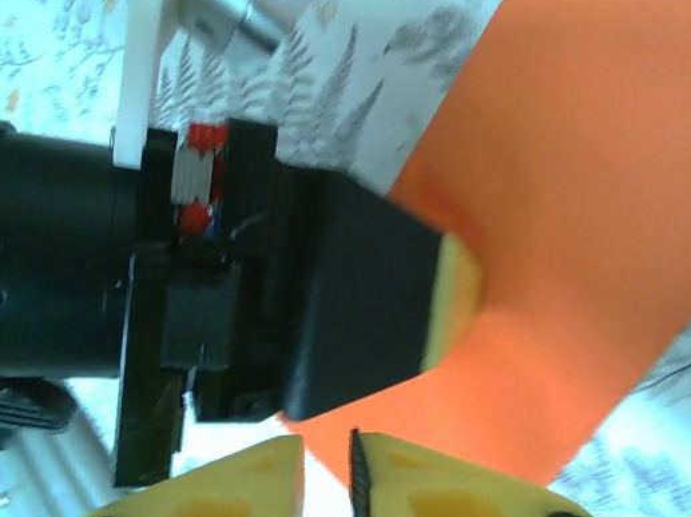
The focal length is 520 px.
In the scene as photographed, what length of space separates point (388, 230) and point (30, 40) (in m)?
0.377

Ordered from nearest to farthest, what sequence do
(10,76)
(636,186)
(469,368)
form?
(636,186) → (469,368) → (10,76)

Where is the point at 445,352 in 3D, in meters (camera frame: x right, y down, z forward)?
(0.026, 0.024, 0.137)

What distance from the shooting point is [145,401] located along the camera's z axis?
3.36 inches

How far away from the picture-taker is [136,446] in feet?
0.282

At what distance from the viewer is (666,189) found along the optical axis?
0.455 feet

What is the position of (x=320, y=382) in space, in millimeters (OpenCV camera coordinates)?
(-6, 29, 120)

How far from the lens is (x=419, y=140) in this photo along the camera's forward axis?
18.1cm

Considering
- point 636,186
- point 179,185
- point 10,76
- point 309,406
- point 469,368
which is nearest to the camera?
point 179,185

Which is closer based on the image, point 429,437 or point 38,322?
point 38,322

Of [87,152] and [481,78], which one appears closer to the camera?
[87,152]

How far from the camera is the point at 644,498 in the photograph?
13.6 cm

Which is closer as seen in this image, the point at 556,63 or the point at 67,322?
the point at 67,322

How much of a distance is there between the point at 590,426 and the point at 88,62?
1.084 feet

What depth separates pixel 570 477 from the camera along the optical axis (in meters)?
0.147

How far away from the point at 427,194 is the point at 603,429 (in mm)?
87

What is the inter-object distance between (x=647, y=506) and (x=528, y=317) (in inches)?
2.20

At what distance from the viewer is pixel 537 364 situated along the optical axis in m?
0.154

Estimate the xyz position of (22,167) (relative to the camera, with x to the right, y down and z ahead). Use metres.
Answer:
(-0.064, -0.018, 0.100)

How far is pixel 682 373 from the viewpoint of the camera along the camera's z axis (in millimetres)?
134

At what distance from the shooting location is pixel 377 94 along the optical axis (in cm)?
19.3

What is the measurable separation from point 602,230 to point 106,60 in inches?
11.35

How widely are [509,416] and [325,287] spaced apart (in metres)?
0.078
